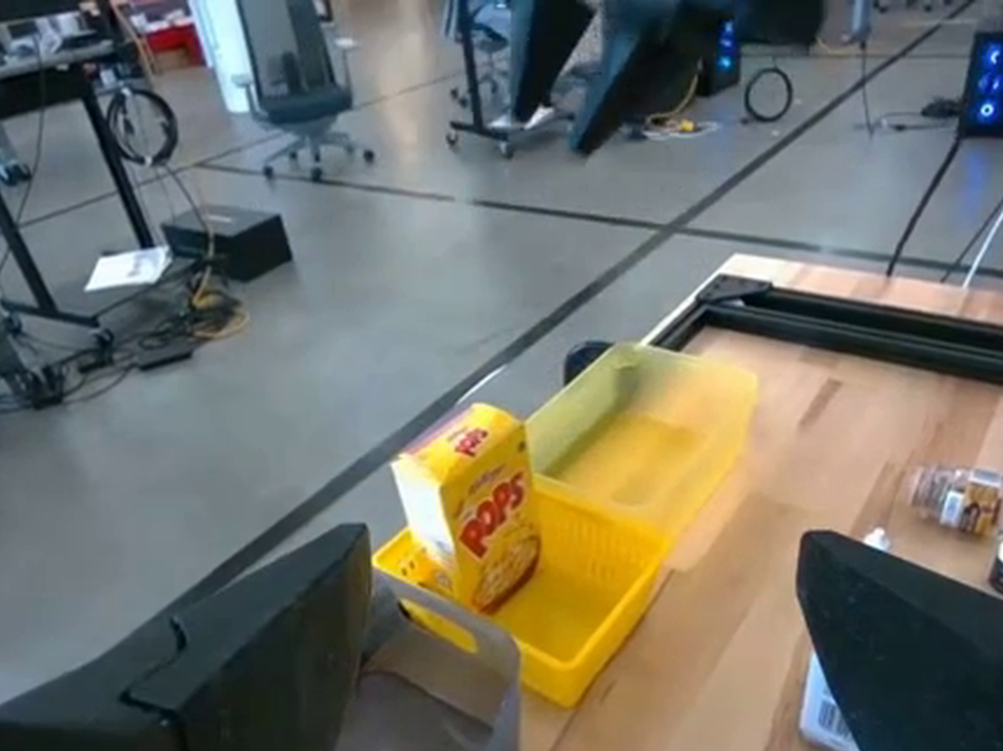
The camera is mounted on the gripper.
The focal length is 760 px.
Q1. What's the grasp width for the box near (460, 469)?
A. 37 mm
B. 78 mm
A1. B

Q2. In this picture, how far from the camera is the yellow tray near (570, 616)?
A. 479 mm
B. 333 mm
A2. A

Q3. Range to the box near (460, 469)?
A. 237 mm
B. 421 mm
A3. B

